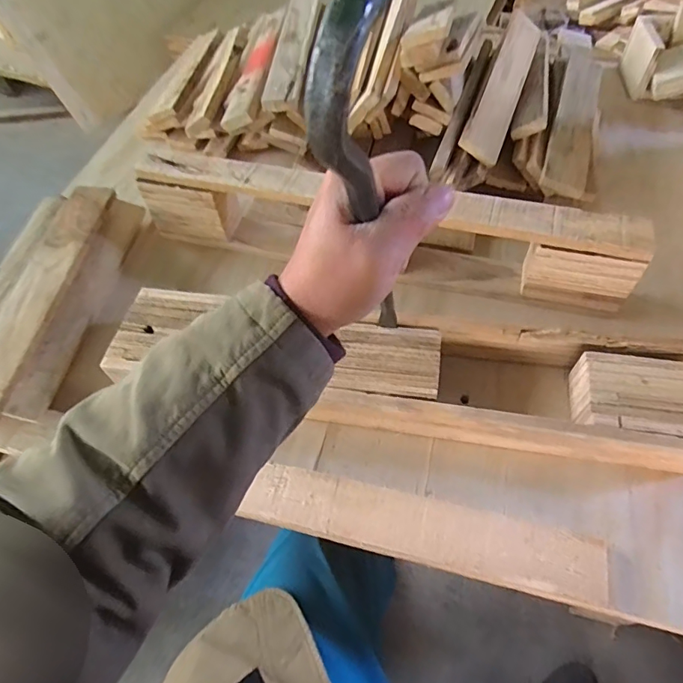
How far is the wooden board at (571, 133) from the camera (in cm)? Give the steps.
Endpoints: (592, 51), (560, 196)
True size ≈ 23.8 cm
Apparent size = √((592 − 560)² + (196 − 51)²) = 148 px
Focal length ≈ 470 px
Distance from the camera = focal length × true size ÷ apparent size = 470 × 23.8 ÷ 148 = 75.6 cm
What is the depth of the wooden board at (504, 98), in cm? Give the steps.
Endpoints: (532, 21), (475, 158)
True size ≈ 22.5 cm
Apparent size = √((532 − 475)² + (158 − 21)²) = 148 px
Distance from the camera = focal length × true size ÷ apparent size = 470 × 22.5 ÷ 148 = 71.5 cm
